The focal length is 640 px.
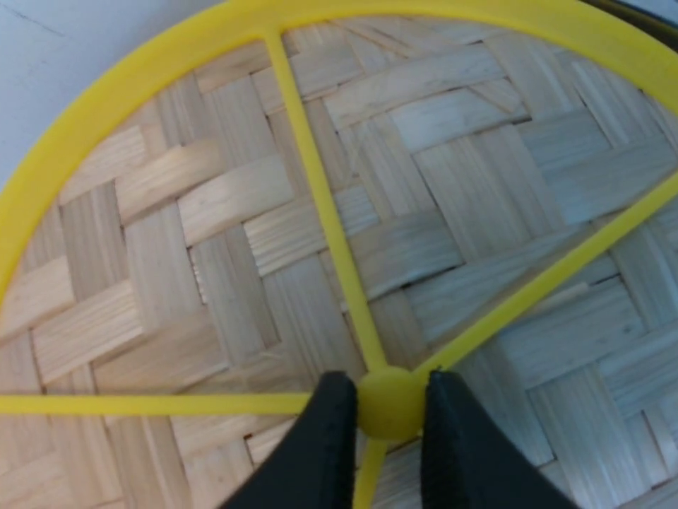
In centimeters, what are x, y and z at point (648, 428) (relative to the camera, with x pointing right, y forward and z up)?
(6.0, 12.1, -3.4)

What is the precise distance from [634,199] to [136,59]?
12.0 cm

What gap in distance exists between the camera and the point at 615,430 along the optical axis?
0.394 ft

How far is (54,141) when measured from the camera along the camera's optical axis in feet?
0.515

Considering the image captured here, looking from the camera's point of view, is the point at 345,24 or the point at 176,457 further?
the point at 345,24

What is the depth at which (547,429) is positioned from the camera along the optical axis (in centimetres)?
11.9

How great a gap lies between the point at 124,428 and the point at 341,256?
57mm

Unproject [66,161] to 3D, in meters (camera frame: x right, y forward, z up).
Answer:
(-0.064, 0.155, 0.022)

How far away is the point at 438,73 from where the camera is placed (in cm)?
14.5

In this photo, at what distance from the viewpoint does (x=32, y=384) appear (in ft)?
0.467

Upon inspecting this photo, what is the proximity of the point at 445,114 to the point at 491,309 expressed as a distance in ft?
0.147

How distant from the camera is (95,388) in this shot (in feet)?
0.449

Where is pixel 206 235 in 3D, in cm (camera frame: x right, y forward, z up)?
(-2.8, 13.9, 0.4)

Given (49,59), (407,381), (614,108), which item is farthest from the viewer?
(49,59)

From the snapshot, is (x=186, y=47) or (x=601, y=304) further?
(x=186, y=47)

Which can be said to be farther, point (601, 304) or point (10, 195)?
point (10, 195)

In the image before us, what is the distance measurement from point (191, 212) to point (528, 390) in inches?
3.16

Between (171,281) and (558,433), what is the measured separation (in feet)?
0.276

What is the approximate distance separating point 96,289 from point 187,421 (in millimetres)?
37

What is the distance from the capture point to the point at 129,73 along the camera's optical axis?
157mm

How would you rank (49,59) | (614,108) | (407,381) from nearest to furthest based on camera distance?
(407,381)
(614,108)
(49,59)

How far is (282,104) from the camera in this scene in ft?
0.483

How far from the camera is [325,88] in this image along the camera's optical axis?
148 millimetres
